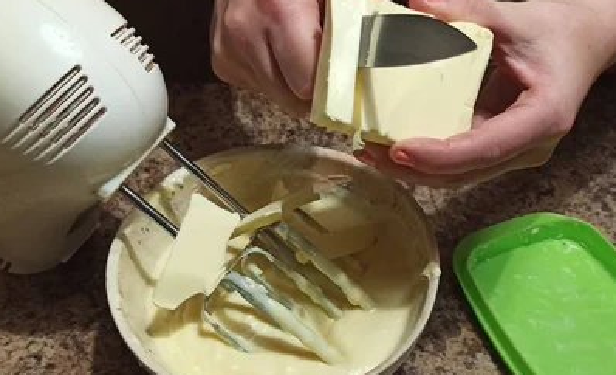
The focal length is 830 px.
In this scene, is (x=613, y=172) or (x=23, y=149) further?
(x=613, y=172)

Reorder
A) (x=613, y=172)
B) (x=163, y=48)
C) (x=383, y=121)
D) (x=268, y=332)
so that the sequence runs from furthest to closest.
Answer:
(x=163, y=48)
(x=613, y=172)
(x=268, y=332)
(x=383, y=121)

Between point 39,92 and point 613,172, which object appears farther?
point 613,172

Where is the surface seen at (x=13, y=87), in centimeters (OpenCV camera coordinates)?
(-18, -6, 51)

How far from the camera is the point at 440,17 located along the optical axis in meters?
0.54

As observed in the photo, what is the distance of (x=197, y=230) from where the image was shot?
1.93ft

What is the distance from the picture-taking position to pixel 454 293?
2.20ft

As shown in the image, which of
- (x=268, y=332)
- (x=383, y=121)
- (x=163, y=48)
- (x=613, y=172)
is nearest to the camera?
(x=383, y=121)

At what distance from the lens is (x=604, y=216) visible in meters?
0.72

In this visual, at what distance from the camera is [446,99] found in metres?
0.52

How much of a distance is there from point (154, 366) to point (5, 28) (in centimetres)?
23

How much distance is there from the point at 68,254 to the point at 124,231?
0.07 m

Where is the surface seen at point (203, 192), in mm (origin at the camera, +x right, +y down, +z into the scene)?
(-84, 4, 670)

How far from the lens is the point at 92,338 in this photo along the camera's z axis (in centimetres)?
64

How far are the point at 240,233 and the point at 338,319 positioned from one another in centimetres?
10

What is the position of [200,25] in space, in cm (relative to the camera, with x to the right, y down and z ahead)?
(-14, -21, 108)

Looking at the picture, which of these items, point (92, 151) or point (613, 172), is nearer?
point (92, 151)

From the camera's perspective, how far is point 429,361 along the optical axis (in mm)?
628

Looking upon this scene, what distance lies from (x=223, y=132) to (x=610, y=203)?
0.36m

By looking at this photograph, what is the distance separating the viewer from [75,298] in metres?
0.67

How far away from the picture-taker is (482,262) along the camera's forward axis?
26.6 inches

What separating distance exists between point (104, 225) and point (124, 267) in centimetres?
13

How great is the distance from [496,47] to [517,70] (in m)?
0.02
